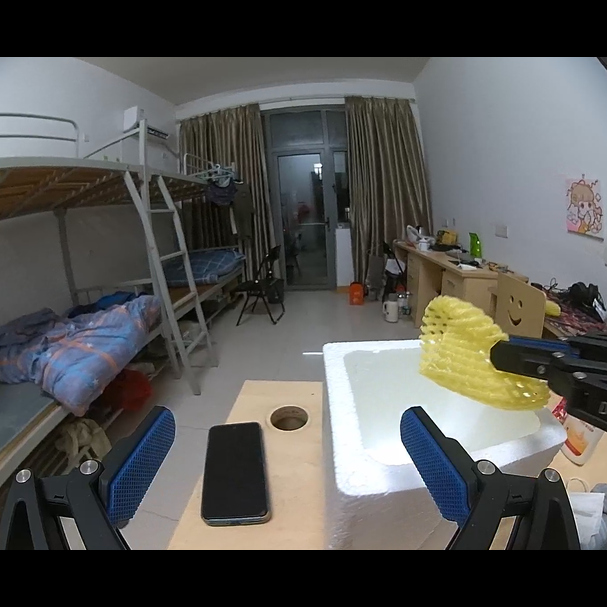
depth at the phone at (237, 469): 28cm.
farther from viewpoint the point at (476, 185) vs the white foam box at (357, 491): The point at (476, 185).
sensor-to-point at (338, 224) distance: 359cm.
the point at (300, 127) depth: 324cm.
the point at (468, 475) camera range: 6cm.
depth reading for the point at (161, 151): 289cm.
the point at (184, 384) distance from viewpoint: 174cm.
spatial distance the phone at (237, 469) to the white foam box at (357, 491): 23cm.
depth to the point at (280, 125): 324cm.
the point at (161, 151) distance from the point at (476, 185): 366cm.
